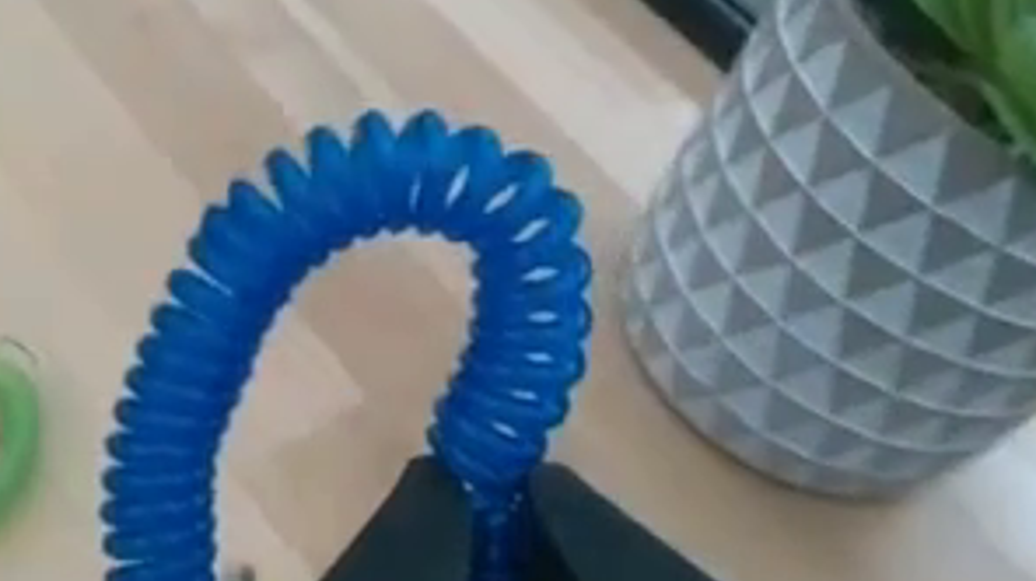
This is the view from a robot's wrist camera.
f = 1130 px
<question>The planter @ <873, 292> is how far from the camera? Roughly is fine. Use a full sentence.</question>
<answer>The z-distance from the camera to the planter @ <873, 292> is 28 centimeters.</answer>
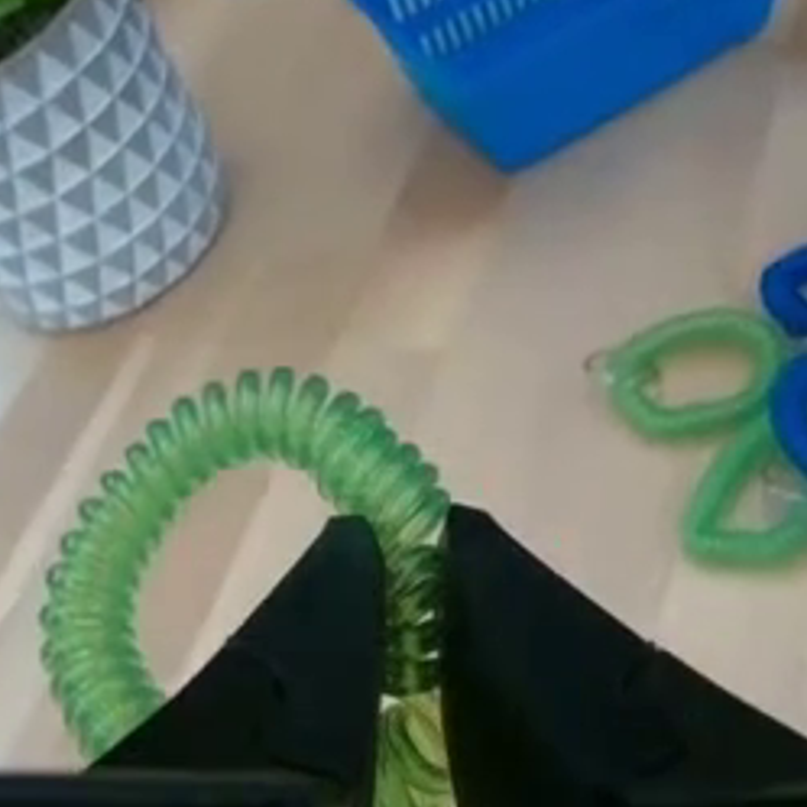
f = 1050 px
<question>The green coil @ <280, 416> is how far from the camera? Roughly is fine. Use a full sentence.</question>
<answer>The z-distance from the camera to the green coil @ <280, 416> is 12 centimeters.</answer>
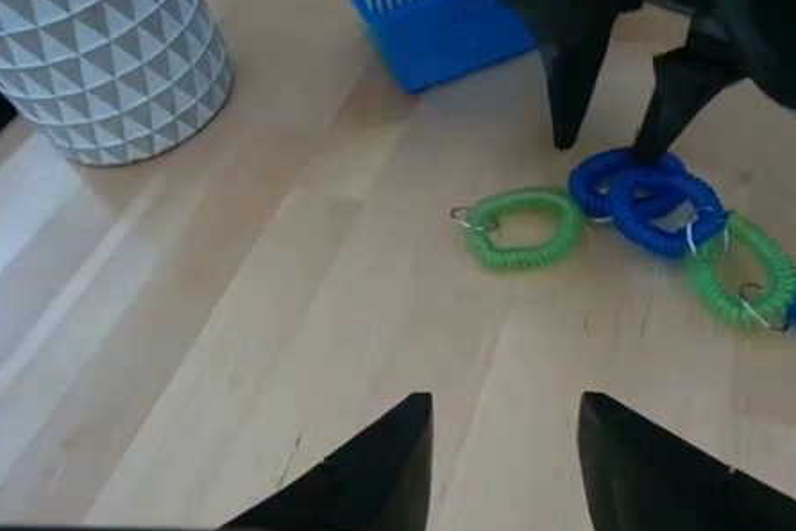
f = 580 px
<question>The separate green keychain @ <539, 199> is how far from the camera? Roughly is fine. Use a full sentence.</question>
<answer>The z-distance from the camera to the separate green keychain @ <539, 199> is 29 centimeters.</answer>
